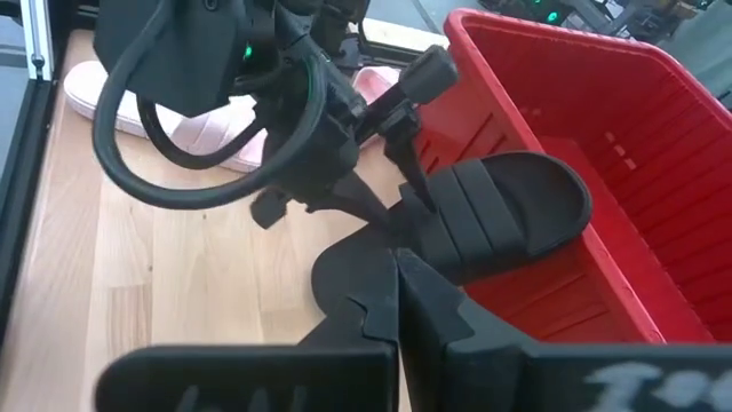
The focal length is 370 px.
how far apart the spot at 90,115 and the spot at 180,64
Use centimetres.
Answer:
33.2
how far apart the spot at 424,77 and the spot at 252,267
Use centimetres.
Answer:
27.0
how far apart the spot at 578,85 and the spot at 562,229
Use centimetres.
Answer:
45.4
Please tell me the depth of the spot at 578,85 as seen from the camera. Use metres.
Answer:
0.630
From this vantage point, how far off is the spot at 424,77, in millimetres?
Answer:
225
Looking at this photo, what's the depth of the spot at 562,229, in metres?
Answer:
0.293
